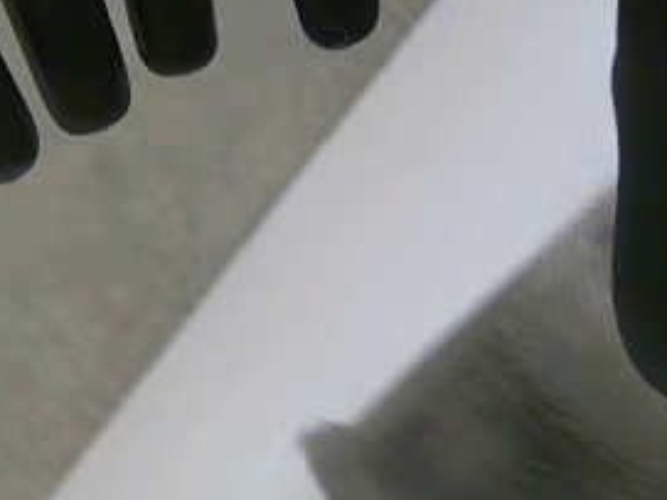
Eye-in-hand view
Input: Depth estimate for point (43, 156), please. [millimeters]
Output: 576 mm
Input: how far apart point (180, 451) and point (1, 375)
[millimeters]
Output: 145 mm
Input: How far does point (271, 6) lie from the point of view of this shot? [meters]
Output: 0.618 m
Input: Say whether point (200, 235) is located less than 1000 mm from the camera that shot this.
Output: Yes
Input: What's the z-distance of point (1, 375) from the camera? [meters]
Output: 0.584 m
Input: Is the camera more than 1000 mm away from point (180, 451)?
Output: No
